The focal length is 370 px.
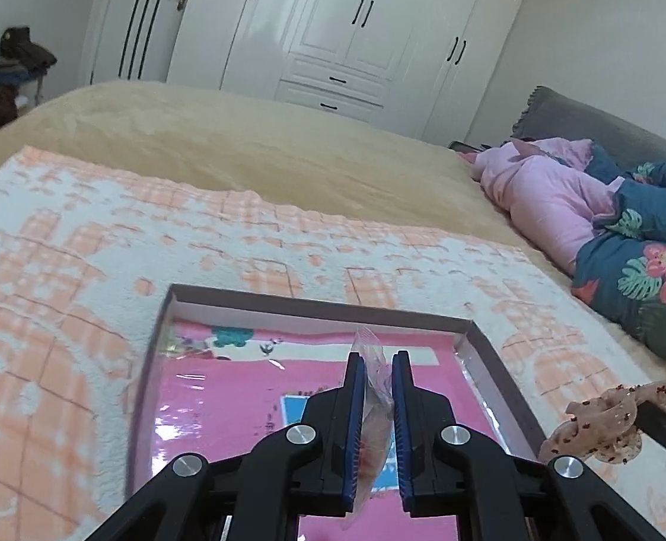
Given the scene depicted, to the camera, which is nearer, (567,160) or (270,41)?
(567,160)

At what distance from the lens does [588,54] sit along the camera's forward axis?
5.245 ft

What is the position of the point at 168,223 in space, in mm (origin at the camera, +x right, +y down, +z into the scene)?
(-204, -57, 416)

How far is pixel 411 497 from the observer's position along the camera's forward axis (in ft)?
0.202

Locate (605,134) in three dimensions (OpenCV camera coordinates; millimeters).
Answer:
(1329, -694, 1350)

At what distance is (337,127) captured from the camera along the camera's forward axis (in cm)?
134.3

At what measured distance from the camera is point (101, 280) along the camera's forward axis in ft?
0.993

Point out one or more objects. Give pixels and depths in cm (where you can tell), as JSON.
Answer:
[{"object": "small clear plastic bag", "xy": [371, 404]}, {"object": "orange-and-white blanket", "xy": [51, 315]}, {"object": "open shallow box", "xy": [318, 309], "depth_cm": 32.6}]

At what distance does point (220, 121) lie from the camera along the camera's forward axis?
938 millimetres

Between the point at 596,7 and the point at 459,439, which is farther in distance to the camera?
the point at 596,7

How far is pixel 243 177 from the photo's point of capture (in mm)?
619

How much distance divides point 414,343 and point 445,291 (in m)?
0.136

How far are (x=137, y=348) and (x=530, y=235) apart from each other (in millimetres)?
906

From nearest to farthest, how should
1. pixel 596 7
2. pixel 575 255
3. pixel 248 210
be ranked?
1. pixel 248 210
2. pixel 575 255
3. pixel 596 7

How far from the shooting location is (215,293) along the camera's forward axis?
0.297 m

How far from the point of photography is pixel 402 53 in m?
2.317

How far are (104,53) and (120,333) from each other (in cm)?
324.5

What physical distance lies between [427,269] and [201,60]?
236.5cm
